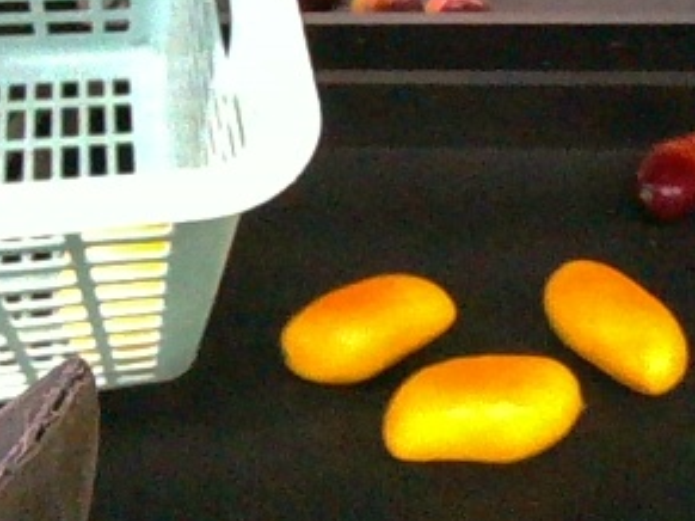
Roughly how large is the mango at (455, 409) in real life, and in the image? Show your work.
Physical size ≈ 11.7 cm
Edges: (385, 409), (583, 409)
Apparent size = 583 − 385 = 198 px
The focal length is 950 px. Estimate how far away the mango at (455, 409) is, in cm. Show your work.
Depth = focal length × physical size ÷ apparent size = 950 × 11.7 ÷ 198 = 56.1 cm
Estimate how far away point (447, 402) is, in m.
0.541
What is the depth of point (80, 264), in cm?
28.1
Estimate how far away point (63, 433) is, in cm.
8.8
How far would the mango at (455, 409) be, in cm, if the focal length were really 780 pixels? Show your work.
Depth = focal length × physical size ÷ apparent size = 780 × 11.7 ÷ 198 = 46.1 cm
